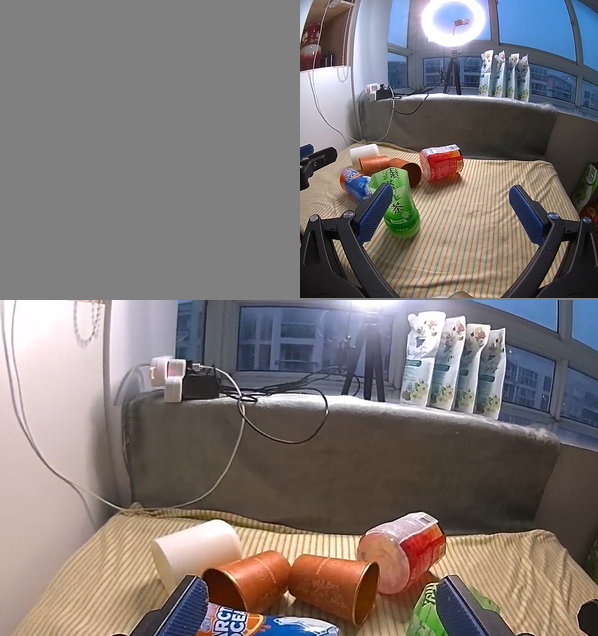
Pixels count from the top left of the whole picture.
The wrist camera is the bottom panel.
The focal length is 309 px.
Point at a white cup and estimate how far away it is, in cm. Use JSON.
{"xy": [195, 555], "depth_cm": 30.8}
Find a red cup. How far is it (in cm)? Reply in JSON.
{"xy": [327, 583], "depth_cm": 29.9}
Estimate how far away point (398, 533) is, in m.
0.336
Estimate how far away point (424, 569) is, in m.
0.341
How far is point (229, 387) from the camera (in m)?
0.468
